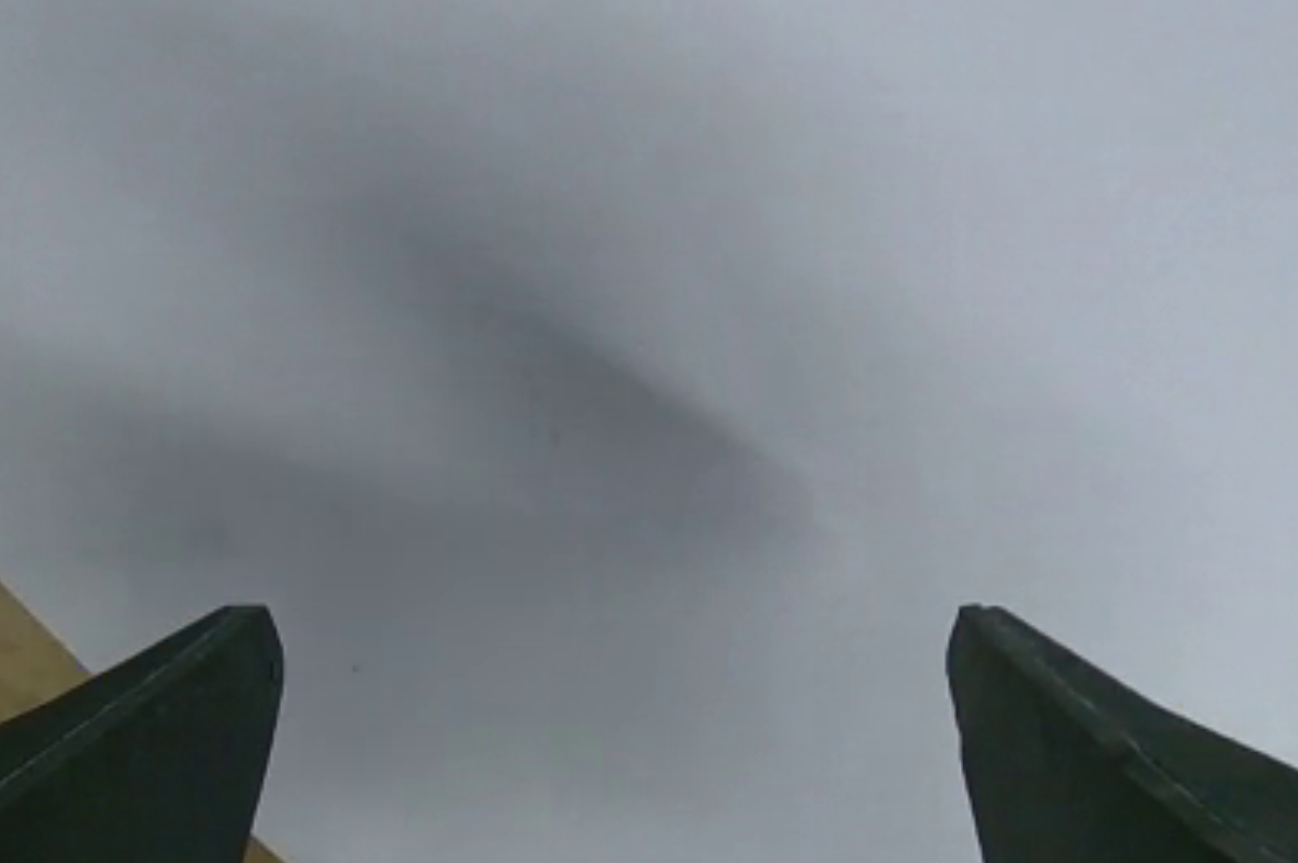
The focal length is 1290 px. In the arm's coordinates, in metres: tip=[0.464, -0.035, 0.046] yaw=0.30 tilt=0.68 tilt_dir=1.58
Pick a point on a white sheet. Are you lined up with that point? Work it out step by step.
White sheet: pixel (614, 195)
Going straight down, the gripper lands at: (570, 566)
Error right in the image ≈ 0.006 m
Error up in the image ≈ 0.049 m
Image right, in the arm's axes = (cos(yaw), sin(yaw)) = (cos(0.30), sin(0.30)) = (0.955, 0.296)
Image up, in the arm's axes = (-sin(yaw), cos(yaw)) = (-0.296, 0.955)
Move = error right × image right + error up × image up = 0.006 × (0.955, 0.296) + 0.049 × (-0.296, 0.955) = (-0.009, 0.049) m
Target = tip + move = (0.464, -0.035) + (-0.009, 0.049) = (0.455, 0.014) m
Length of the move = √((-0.009)² + 0.049²) = 0.050 m
Lined up (within 0.02 m)? 0.050 ≥ 0.02, so no
